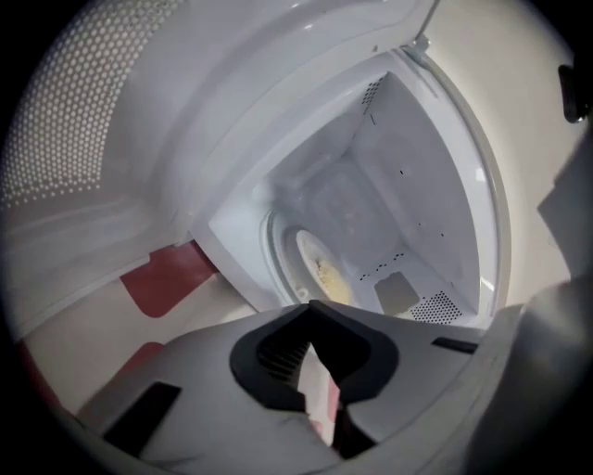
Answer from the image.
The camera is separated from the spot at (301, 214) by 32.2cm.
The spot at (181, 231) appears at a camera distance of 8.8cm.
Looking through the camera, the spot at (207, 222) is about 10.2cm away.
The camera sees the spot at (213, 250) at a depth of 11.0cm.
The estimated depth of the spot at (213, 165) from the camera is 6.2cm.
